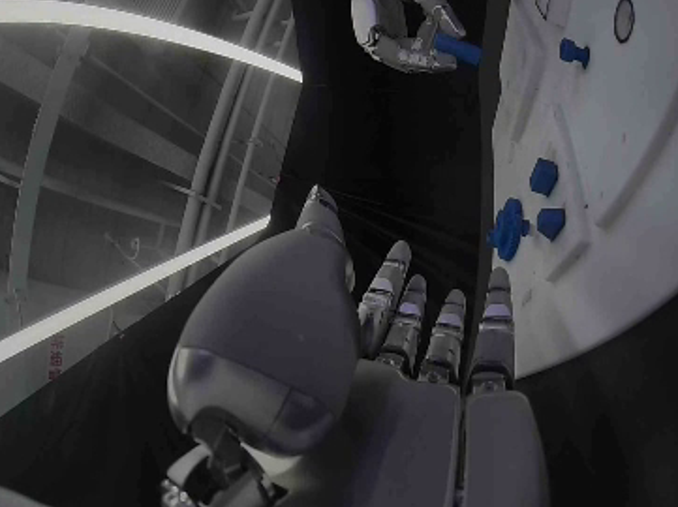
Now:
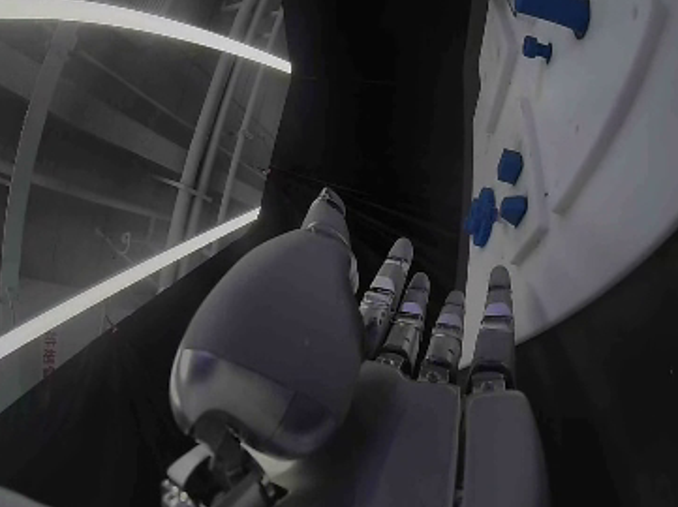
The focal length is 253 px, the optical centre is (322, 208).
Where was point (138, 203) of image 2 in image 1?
[147, 209]
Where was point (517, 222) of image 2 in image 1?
[554, 236]
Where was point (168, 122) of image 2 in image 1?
[178, 129]
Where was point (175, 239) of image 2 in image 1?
[184, 246]
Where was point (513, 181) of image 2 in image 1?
[547, 192]
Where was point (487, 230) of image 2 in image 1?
[515, 243]
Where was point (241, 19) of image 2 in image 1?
[252, 28]
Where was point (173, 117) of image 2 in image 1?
[183, 123]
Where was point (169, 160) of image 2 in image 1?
[179, 167]
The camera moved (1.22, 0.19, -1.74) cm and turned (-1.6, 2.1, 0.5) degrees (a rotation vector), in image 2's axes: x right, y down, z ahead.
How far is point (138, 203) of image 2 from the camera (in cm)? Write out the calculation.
In image 1: (147, 209)
Lens distortion: too large to triangulate
Estimated depth ~ 199.8 cm
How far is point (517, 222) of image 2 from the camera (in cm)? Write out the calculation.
In image 1: (554, 236)
Lens distortion: too large to triangulate
Estimated depth ~ 16.0 cm
